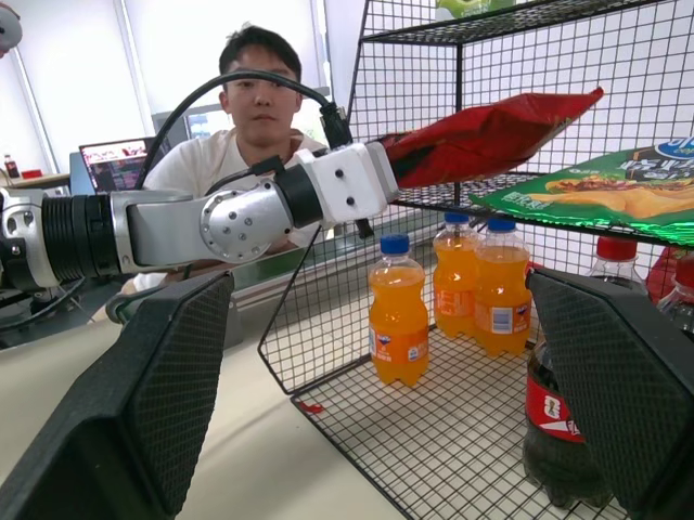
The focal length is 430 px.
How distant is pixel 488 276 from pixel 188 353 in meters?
0.418

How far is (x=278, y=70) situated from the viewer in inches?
32.10

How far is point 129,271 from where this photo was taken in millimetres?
284

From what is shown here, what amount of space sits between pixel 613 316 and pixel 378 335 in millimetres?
364

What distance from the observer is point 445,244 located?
0.500m

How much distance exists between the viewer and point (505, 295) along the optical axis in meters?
0.444

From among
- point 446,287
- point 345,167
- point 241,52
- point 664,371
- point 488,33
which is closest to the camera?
point 664,371

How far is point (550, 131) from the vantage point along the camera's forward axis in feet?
0.934

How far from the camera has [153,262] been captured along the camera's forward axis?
0.932 feet

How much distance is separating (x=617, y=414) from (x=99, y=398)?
0.080 m

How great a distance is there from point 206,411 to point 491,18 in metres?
0.357

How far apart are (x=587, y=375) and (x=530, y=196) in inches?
7.97

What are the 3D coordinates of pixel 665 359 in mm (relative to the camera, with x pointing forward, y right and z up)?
(61, 46, -14)

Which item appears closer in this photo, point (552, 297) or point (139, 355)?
point (139, 355)

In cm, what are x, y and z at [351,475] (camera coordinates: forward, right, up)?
(34.5, 0.8, -17.5)

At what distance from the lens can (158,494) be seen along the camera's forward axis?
63 mm

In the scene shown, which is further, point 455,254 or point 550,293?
point 455,254

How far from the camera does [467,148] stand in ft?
0.941

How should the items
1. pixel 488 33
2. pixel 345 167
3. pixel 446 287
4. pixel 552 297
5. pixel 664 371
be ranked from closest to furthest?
pixel 664 371 → pixel 552 297 → pixel 345 167 → pixel 488 33 → pixel 446 287

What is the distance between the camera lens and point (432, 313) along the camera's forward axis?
1.930 ft

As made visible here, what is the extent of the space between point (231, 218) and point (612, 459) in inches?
9.91

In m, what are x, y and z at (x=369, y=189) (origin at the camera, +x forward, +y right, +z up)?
(0.279, 0.017, 0.046)

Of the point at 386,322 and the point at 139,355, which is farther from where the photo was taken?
the point at 386,322
